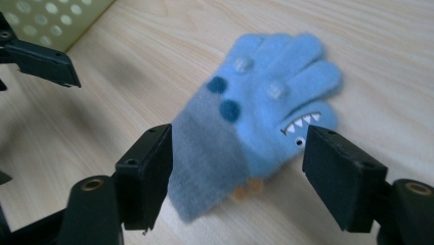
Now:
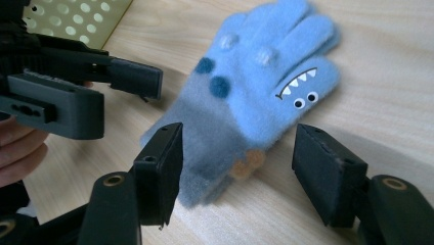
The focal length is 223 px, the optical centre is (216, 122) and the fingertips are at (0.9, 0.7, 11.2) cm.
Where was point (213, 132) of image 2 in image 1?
[218, 153]
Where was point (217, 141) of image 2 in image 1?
[221, 163]
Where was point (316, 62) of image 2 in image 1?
[321, 107]
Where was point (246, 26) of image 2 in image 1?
[261, 52]
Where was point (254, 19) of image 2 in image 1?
[269, 48]
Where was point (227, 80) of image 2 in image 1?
[238, 105]
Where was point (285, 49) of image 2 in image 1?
[295, 87]
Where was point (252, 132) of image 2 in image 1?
[256, 161]
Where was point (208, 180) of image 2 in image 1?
[209, 200]
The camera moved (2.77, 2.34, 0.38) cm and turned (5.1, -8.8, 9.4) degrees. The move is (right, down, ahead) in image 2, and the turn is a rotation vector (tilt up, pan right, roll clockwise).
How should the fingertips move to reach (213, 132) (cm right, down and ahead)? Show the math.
In image 1: (218, 153)
Lens distortion: small
Corrected for the turn = (218, 153) rotated by (-5.1, 8.8, -9.4) degrees = (260, 170)
Disparity in x = 260 - 213 = 47 px
Pixels from centre = 260 - 216 = 44 px
Depth = (focal length * move right - pixels from centre * move ahead) / disparity = (223 * 2.77 - 44 * 0.38) / 47 = (617.71 - 16.72) / 47 = 600.99 / 47 = 12.8 cm
Right of the camera = (x - centre x) * depth / focal length = (213 - 216) * 12.8 / 223 = -0.2 cm
Down from the camera = (y - centre y) * depth / focal length = (132 - 122) * 12.8 / 223 = 0.6 cm
From the fingertips = (right, down, depth) - fingertips = (-0.2, 0.6, 12.8) - (0.9, 0.7, 11.2) = (-1.1, -0.1, 1.6) cm
Between the fingers? no
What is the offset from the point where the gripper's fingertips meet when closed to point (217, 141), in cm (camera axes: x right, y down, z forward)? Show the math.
In image 1: (221, 163)
Lens distortion: small
Corrected for the turn = (221, 163) rotated by (-5.1, 8.8, -9.4) degrees = (265, 180)
Disparity in x = 265 - 217 = 48 px
Pixels from centre = 265 - 216 = 49 px
Depth = (focal length * move right - pixels from centre * move ahead) / disparity = (223 * 2.77 - 49 * 0.38) / 48 = (617.71 - 18.62) / 48 = 599.09 / 48 = 12.5 cm
Right of the camera = (x - centre x) * depth / focal length = (217 - 216) * 12.5 / 223 = 0.1 cm
Down from the camera = (y - centre y) * depth / focal length = (141 - 122) * 12.5 / 223 = 1.1 cm
From the fingertips = (right, down, depth) - fingertips = (0.1, 1.1, 12.5) - (0.9, 0.7, 11.2) = (-0.8, 0.4, 1.3) cm
Between the fingers? maybe
